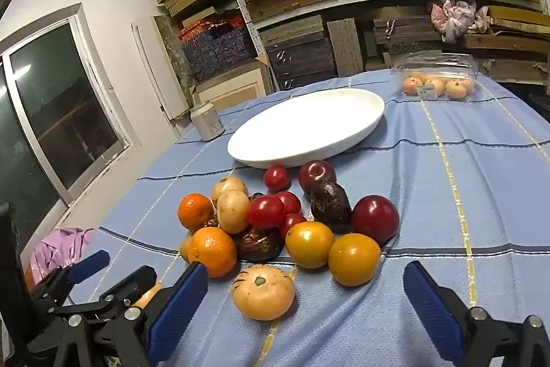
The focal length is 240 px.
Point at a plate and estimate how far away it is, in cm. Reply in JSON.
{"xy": [318, 125], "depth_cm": 39.9}
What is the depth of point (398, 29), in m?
0.992
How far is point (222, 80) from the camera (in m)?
1.375
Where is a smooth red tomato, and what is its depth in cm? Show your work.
Position in the image: (266, 210)
Endpoints: (247, 215), (284, 209)
Apparent size = √((284 − 247)² + (215 − 209)²) = 37 px
Real size ≈ 3.3 cm
Depth = focal length × real size / apparent size = 240 × 3.3 / 37 = 21.4 cm
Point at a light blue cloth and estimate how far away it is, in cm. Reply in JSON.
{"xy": [337, 364], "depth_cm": 12.6}
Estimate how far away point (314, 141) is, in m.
0.350
